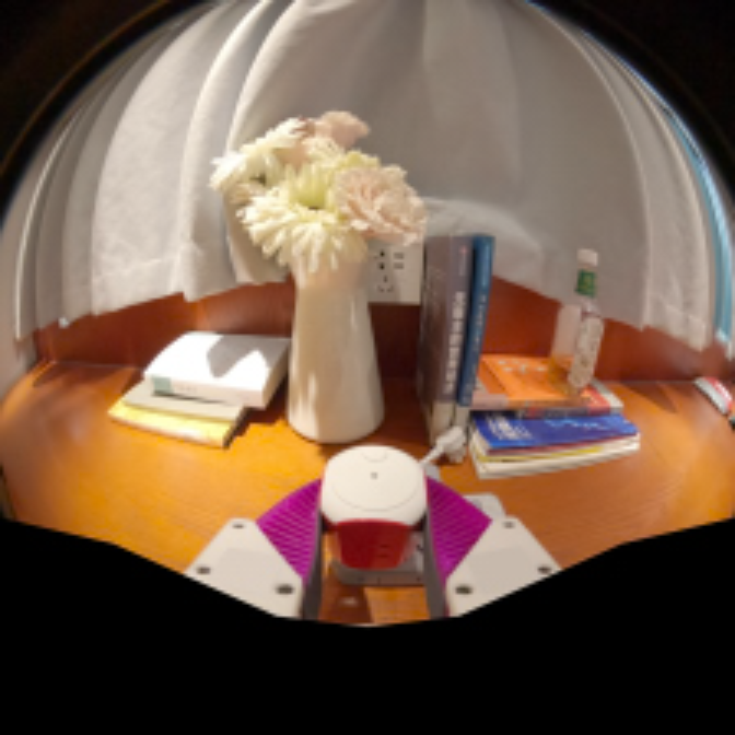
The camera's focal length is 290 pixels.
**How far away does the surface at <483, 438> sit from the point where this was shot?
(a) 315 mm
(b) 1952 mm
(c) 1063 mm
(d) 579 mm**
(a) 315 mm

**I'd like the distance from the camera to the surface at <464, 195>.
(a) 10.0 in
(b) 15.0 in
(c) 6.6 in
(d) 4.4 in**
(b) 15.0 in

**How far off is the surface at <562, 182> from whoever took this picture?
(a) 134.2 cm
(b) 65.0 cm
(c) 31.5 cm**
(c) 31.5 cm

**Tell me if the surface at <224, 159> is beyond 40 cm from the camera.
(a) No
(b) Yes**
(a) No

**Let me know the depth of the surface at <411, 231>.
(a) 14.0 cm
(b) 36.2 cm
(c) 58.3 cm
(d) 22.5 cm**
(d) 22.5 cm

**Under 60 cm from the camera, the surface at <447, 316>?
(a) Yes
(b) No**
(a) Yes

